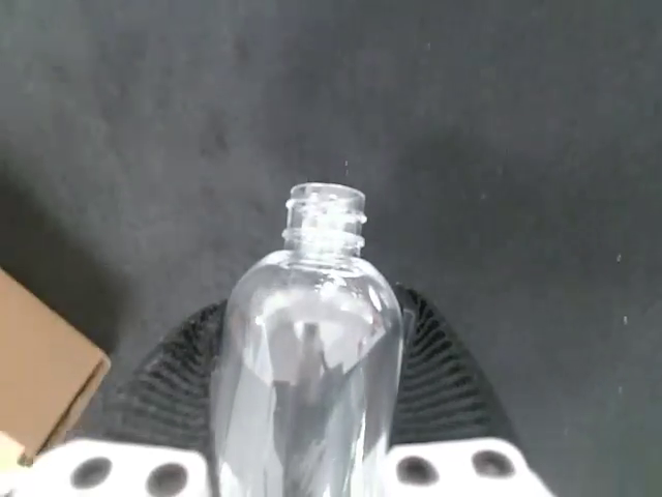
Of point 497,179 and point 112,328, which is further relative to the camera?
point 112,328

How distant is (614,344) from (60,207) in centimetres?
20.0

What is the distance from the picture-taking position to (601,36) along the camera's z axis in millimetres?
126

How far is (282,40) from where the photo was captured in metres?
0.129

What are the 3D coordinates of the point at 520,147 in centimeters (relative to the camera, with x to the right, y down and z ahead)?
(5.7, -2.8, 13.8)

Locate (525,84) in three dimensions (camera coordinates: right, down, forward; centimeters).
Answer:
(5.6, -4.4, 13.1)

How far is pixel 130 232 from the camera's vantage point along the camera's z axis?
0.161 meters

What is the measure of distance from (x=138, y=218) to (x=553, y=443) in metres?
0.187

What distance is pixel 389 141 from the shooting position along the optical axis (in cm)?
14.0

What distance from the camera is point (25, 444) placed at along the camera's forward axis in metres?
0.140

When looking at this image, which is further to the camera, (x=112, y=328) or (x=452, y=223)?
(x=112, y=328)

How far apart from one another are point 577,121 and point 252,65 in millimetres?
94

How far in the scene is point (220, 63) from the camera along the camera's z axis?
13.3 centimetres

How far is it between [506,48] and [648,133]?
0.050 m

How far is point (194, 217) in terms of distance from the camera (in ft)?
0.513

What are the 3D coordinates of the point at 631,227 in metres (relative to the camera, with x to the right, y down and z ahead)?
(0.096, -0.005, 0.148)

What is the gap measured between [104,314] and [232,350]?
9.2 cm

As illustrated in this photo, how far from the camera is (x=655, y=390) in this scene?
180mm

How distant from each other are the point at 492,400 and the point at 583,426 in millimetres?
129

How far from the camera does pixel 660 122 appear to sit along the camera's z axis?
5.28 inches

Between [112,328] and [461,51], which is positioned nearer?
[461,51]
